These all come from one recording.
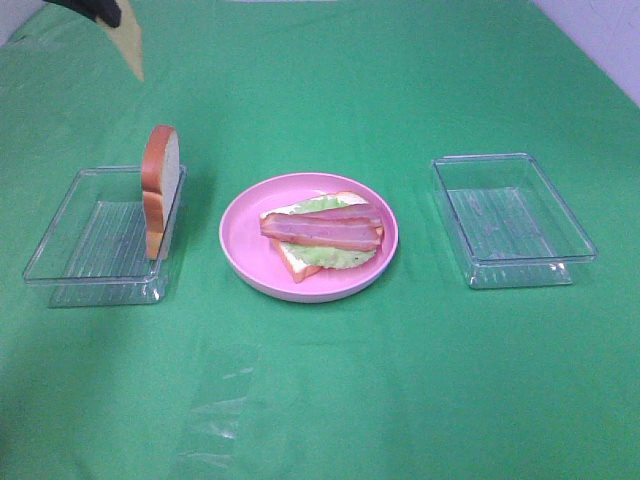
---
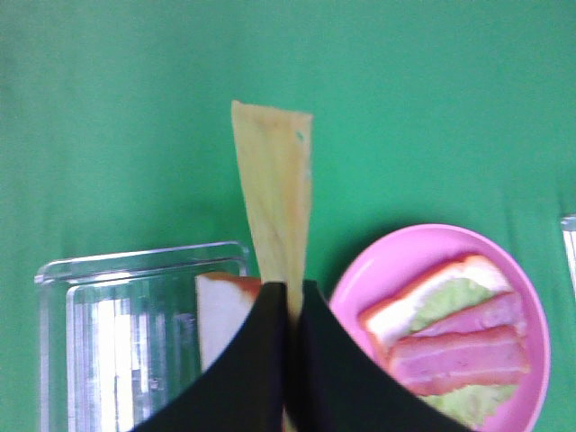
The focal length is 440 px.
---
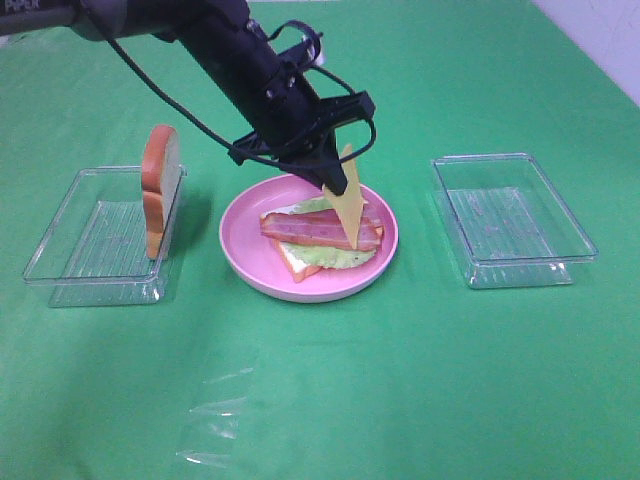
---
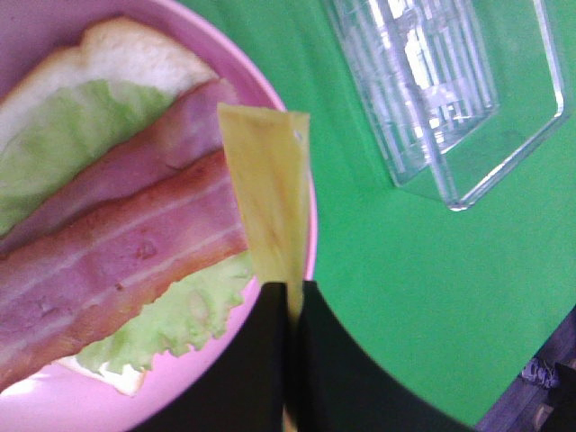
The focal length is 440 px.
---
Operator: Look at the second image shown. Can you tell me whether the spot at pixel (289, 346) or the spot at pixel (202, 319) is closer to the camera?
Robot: the spot at pixel (289, 346)
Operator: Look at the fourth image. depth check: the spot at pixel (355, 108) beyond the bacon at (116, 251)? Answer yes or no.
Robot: yes
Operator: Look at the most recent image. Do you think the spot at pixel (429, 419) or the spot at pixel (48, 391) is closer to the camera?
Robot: the spot at pixel (429, 419)
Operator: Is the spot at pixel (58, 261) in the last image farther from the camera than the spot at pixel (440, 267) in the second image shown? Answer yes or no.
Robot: no
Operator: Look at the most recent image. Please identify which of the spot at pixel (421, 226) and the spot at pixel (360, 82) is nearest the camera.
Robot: the spot at pixel (360, 82)
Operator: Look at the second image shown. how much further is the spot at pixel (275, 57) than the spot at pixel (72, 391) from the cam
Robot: 3.2 inches
